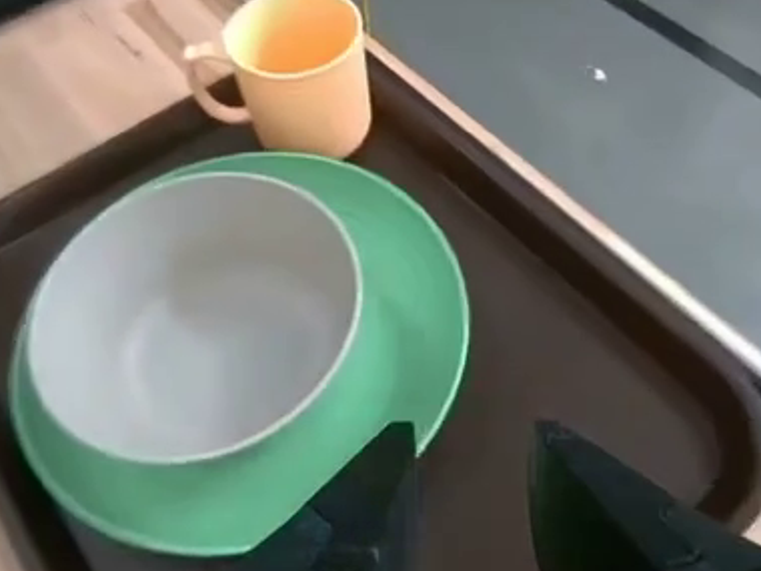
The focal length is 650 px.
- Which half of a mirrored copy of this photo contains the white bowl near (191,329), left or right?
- right
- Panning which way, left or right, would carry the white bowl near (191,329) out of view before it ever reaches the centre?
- right
